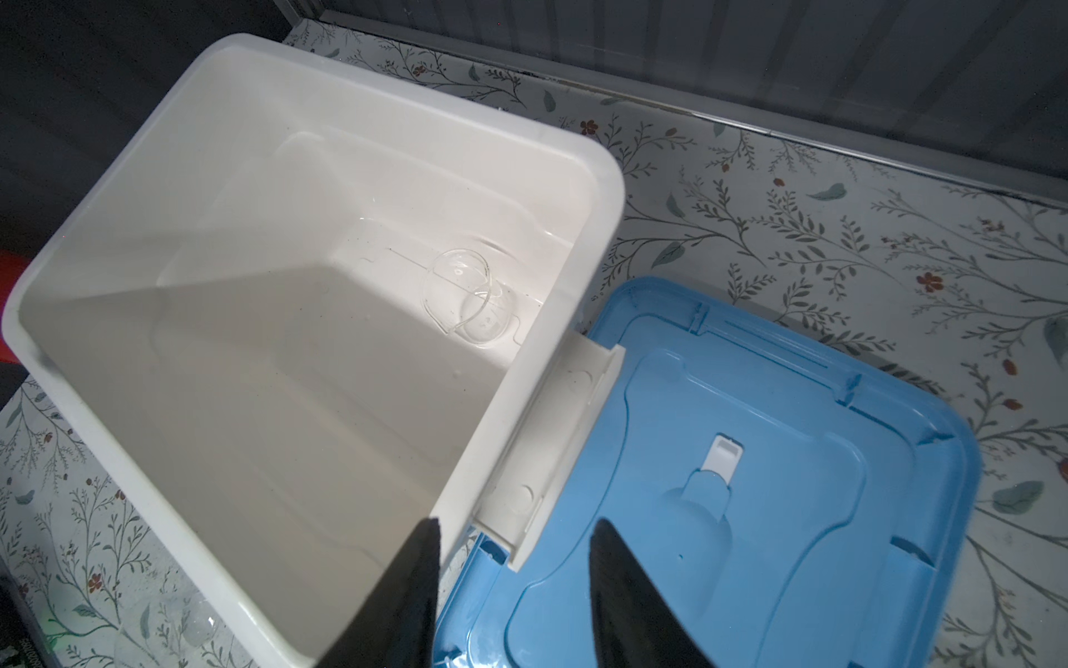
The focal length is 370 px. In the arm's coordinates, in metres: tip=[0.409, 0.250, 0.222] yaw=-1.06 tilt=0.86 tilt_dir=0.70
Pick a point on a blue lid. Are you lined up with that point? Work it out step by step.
Blue lid: at (799, 564)
Going straight down, the gripper lands at: (542, 519)
Error right in the image ≈ 0.143 m
Error up in the image ≈ -0.035 m
Image right, in the arm's axes = (cos(yaw), sin(yaw)) = (cos(-1.06), sin(-1.06)) = (0.489, -0.872)
Image up, in the arm's axes = (-sin(yaw), cos(yaw)) = (0.872, 0.489)
Move = error right · image right + error up · image up = 0.143 · (0.489, -0.872) + (-0.035) · (0.872, 0.489) = (0.039, -0.142) m
New position = tip + move = (0.409, 0.250) + (0.039, -0.142) = (0.448, 0.108) m
Length of the move = √(0.039² + (-0.142)²) = 0.147 m
Lined up (within 0.02 m)? 0.147 ≥ 0.02, so no
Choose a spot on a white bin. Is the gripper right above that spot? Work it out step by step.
White bin: at (220, 325)
Going straight down, the gripper lands at: (542, 519)
Error right in the image ≈ -0.298 m
Error up in the image ≈ 0.136 m
Image right, in the arm's axes = (cos(yaw), sin(yaw)) = (cos(-1.06), sin(-1.06)) = (0.489, -0.872)
Image up, in the arm's axes = (-sin(yaw), cos(yaw)) = (0.872, 0.489)
Move = error right · image right + error up · image up = -0.298 · (0.489, -0.872) + 0.136 · (0.872, 0.489) = (-0.027, 0.326) m
New position = tip + move = (0.409, 0.250) + (-0.027, 0.326) = (0.382, 0.576) m
Length of the move = √((-0.027)² + 0.326²) = 0.327 m
Lined up (within 0.02 m)? 0.327 ≥ 0.02, so no
